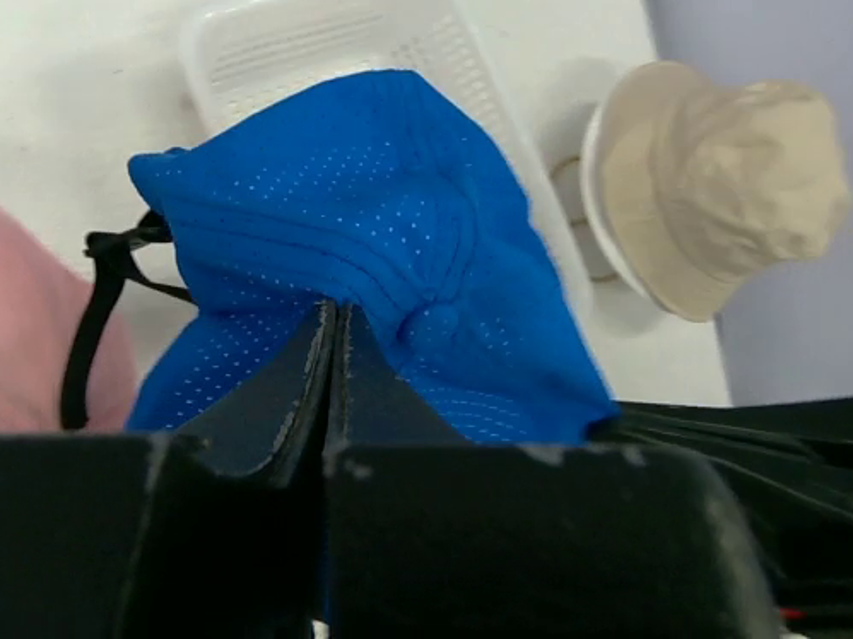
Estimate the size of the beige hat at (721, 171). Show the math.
Physical size ≈ 21.9 cm
Opposite edges: (659, 63), (773, 262)
Apparent size = √((773 - 659)² + (262 - 63)²) = 229 px
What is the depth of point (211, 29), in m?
0.464
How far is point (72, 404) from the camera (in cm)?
26.9
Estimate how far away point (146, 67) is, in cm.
53.4
